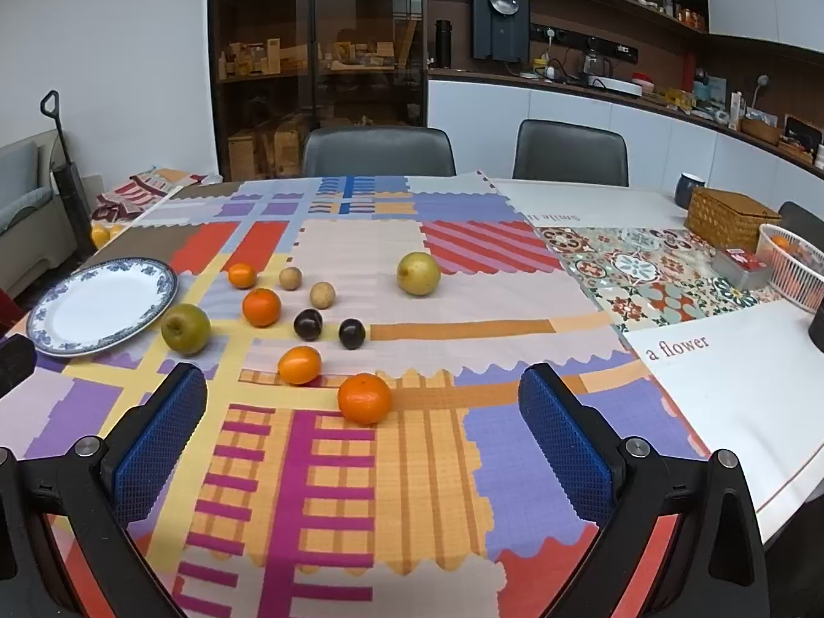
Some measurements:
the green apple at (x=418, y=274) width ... 2 inches
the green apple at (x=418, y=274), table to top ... 2 inches
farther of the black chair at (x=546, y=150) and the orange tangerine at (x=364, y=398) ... the black chair
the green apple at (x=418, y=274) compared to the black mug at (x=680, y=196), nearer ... the green apple
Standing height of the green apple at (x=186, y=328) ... 2 inches
